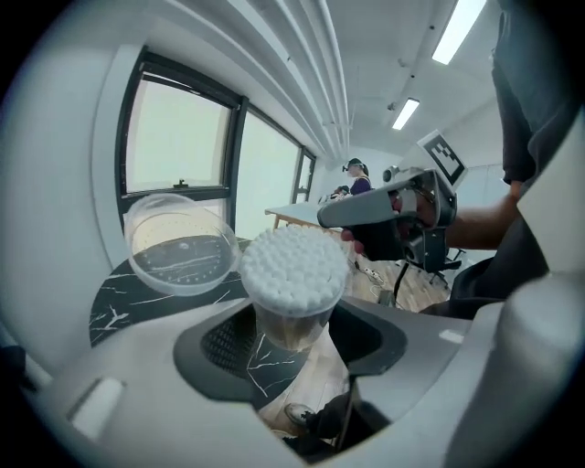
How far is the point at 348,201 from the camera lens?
0.129 m

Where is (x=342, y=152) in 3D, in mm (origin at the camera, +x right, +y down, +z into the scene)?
(1265, -1939, 3006)

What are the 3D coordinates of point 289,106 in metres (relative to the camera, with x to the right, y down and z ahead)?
(-0.017, -1.300, 1.147)

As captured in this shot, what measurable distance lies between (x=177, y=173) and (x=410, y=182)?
3.981 ft

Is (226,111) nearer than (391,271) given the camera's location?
Yes

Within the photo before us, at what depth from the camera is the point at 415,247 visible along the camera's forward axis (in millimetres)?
120

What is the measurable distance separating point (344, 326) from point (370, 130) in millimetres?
4491

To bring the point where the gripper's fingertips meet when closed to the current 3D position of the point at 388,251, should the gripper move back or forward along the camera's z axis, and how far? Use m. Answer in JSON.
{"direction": "forward", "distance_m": 0.059}

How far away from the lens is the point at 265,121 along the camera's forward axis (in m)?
1.323

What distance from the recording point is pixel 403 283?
1.618m

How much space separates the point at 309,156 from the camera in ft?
9.340

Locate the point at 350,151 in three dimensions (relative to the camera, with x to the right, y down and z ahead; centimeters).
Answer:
(165.0, -220.4, 332.7)

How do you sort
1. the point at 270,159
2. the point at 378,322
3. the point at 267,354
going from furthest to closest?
the point at 270,159
the point at 267,354
the point at 378,322

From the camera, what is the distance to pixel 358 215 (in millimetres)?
127

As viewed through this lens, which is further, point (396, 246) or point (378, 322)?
point (396, 246)

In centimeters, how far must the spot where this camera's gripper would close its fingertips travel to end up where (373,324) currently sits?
6.9

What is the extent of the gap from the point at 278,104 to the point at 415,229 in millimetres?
1506

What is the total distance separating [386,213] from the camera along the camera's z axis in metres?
0.114

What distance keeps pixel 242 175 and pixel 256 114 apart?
2.237ft

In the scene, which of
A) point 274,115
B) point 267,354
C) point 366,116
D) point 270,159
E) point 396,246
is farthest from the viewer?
point 366,116

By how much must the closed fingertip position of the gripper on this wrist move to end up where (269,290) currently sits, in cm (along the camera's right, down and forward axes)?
(-1.6, -3.1, -6.2)

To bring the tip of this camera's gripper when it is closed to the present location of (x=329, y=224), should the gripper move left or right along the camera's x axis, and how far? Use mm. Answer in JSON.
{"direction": "right", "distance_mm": 34}

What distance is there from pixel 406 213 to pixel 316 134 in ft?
8.429

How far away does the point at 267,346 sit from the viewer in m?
0.270

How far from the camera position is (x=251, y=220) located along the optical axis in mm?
1720

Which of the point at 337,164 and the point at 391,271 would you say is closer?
the point at 391,271

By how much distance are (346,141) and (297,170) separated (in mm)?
1108
